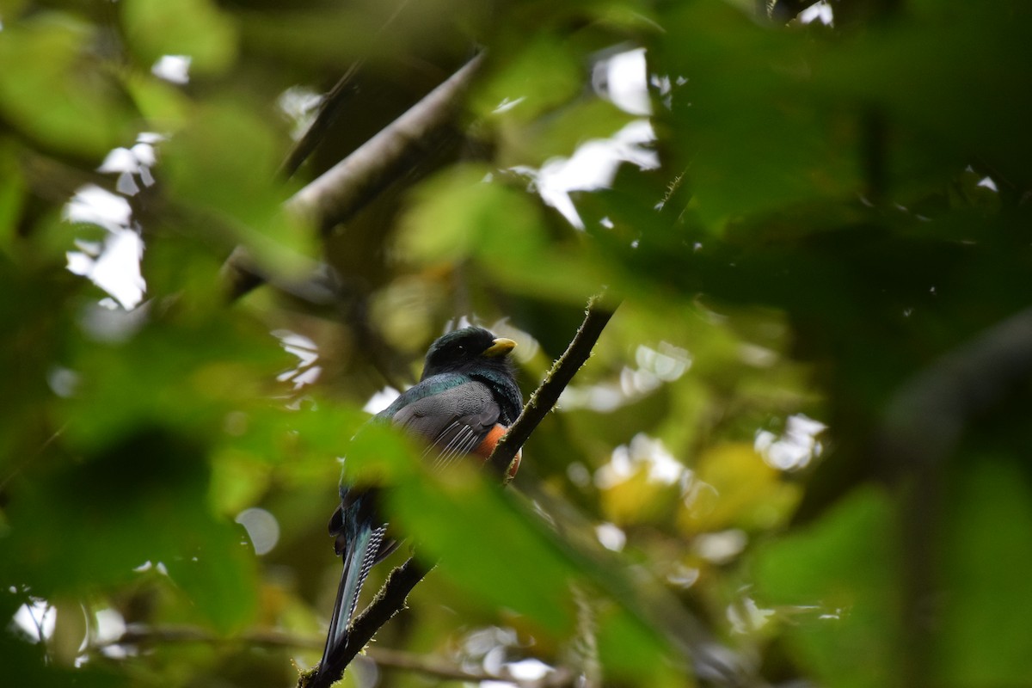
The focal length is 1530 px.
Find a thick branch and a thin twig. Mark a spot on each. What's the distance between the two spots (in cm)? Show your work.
Thick branch: at (363, 172), depth: about 126.1 cm
Thin twig: at (553, 384), depth: about 102.7 cm
Difference in the image plane: about 22.6 cm
Depth difference = 126.1 - 102.7 = 23.4 cm
Distance = sqrt(difference in the image plane^2 + depth difference^2) = sqrt(22.6^2 + 23.4^2) = 32.5 cm
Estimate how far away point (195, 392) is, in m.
0.686
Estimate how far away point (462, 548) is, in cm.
62.3
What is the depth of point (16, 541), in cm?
67.4
